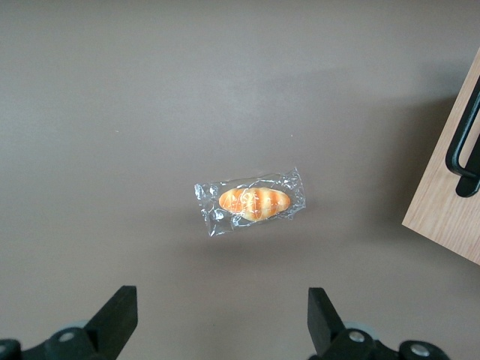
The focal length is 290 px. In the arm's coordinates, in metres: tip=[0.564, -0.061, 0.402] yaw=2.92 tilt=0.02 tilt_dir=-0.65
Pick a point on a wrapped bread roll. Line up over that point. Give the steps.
Wrapped bread roll: at (254, 203)
Going straight down, the gripper lands at: (238, 178)
Gap right in the image ~ 0.031 m
Gap up in the image ~ -0.042 m
Image right, in the arm's axes = (cos(yaw), sin(yaw)) = (cos(2.92), sin(2.92)) = (-0.976, 0.220)
Image up, in the arm's axes = (-sin(yaw), cos(yaw)) = (-0.220, -0.976)
Move = gap right * image right + gap up * image up = 0.031 * (-0.976, 0.220) + (-0.042) * (-0.220, -0.976) = (-0.021, 0.048) m
Goal = tip + move = (0.564, -0.061) + (-0.021, 0.048) = (0.543, -0.013) m
Length of the move = sqrt((-0.021)**2 + 0.048**2) = 0.052 m
Lined up before the move (within 0.02 m)? 0.052 >= 0.02, so no
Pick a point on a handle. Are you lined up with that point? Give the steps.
Handle: at (455, 148)
Going straight down, the gripper lands at: (238, 178)
Gap right in the image ~ 0.237 m
Gap up in the image ~ 0.064 m
Image right, in the arm's axes = (cos(yaw), sin(yaw)) = (cos(2.92), sin(2.92)) = (-0.976, 0.220)
Image up, in the arm's axes = (-sin(yaw), cos(yaw)) = (-0.220, -0.976)
Move = gap right * image right + gap up * image up = 0.237 * (-0.976, 0.220) + 0.064 * (-0.220, -0.976) = (-0.245, -0.010) m
Goal = tip + move = (0.564, -0.061) + (-0.245, -0.010) = (0.319, -0.071) m
Length of the move = sqrt((-0.245)**2 + (-0.010)**2) = 0.245 m
Lined up (within 0.02 m)? 0.245 >= 0.02, so no
